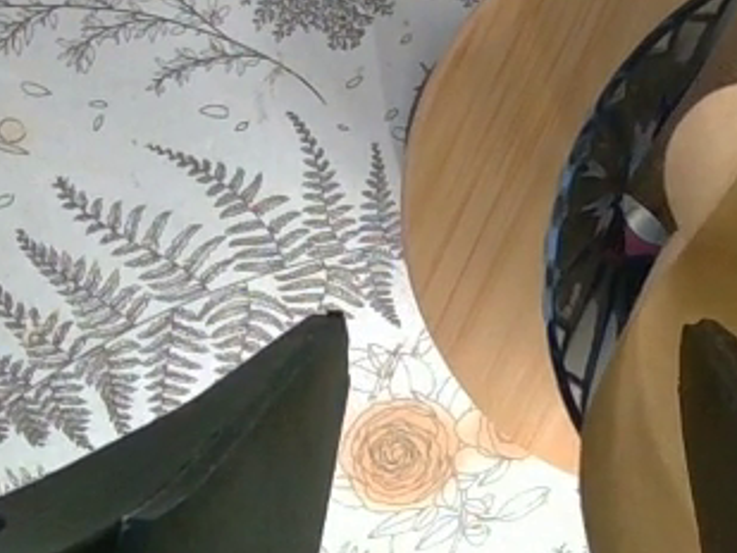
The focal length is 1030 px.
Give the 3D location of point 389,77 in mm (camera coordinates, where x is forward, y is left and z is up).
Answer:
(326, -8, 63)

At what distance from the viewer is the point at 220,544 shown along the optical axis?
0.094 metres

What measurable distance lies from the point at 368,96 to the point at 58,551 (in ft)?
0.883

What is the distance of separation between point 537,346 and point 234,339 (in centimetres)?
16.1

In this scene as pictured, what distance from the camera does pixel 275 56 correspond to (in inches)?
12.66

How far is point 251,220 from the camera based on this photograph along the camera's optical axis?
333 mm

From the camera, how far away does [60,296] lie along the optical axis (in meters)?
0.333

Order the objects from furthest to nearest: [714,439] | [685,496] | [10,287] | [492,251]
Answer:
[10,287], [492,251], [685,496], [714,439]

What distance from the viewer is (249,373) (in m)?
0.122

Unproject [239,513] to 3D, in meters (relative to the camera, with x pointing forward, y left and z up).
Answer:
(0.100, 0.011, -0.022)

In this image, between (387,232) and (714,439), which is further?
(387,232)

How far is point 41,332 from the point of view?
0.335m

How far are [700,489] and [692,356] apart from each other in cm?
1.7

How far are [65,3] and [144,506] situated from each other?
259 mm

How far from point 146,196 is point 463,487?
14.4 cm

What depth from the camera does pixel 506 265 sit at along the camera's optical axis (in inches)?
7.65

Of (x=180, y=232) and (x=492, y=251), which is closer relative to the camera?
(x=492, y=251)

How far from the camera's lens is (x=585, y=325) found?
6.42 inches

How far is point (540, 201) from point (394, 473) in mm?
185

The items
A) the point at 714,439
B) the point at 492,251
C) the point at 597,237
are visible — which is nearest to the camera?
the point at 714,439

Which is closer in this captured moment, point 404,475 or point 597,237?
point 597,237

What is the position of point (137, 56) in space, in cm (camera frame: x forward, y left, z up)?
(31.8, 6.8, 6.7)

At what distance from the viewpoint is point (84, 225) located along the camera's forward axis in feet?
1.077
